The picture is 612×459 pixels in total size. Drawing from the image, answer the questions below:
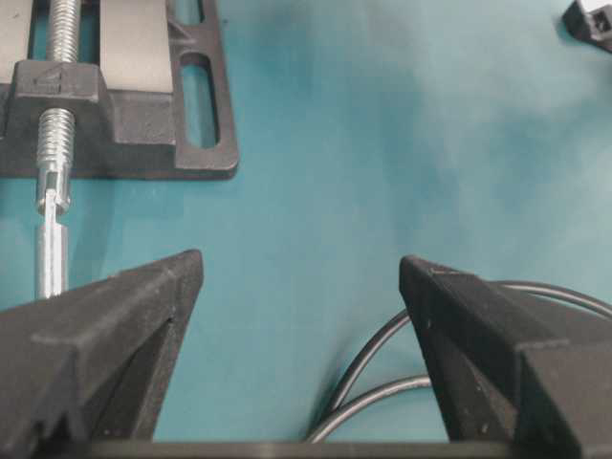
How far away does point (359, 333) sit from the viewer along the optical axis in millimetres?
282

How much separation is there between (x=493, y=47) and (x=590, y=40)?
99 millimetres

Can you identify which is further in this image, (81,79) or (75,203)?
(75,203)

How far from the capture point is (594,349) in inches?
3.58

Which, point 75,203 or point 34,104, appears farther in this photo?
point 75,203

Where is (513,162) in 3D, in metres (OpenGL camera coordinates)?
(0.136, 0.040, -0.377)

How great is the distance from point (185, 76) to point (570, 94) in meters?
0.27

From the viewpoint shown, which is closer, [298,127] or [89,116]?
[89,116]

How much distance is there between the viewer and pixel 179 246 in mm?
283

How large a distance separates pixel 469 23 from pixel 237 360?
12.70 inches

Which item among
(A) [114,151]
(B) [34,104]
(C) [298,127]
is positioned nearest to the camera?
(B) [34,104]

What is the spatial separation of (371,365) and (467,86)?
0.22m

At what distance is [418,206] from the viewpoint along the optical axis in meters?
0.34

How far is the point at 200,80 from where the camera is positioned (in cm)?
34.5

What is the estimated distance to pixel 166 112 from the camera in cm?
28.9

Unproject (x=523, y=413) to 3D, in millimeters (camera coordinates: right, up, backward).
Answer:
(37, -30, -97)

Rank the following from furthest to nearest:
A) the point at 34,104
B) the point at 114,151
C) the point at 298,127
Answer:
the point at 298,127 > the point at 114,151 > the point at 34,104

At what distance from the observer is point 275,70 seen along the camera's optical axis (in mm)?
367

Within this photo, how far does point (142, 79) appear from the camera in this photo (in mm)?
294

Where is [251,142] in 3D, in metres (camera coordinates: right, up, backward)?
(-0.023, 0.045, -0.330)

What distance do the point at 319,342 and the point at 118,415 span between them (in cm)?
15.8

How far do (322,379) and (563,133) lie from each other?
10.01 inches

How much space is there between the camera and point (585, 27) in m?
0.48
